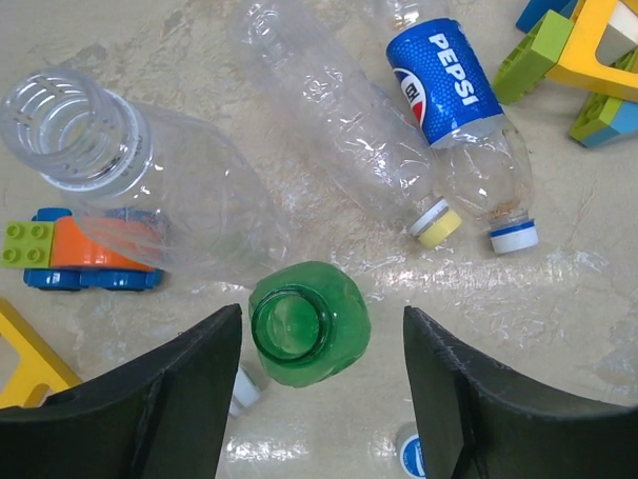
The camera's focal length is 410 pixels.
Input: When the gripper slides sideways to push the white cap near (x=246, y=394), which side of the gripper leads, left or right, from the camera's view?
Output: left
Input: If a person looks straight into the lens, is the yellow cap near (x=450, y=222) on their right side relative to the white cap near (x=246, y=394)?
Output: no
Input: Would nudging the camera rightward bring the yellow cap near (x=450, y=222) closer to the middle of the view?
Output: yes
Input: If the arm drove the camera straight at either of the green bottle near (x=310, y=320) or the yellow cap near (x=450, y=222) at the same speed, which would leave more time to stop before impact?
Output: the yellow cap
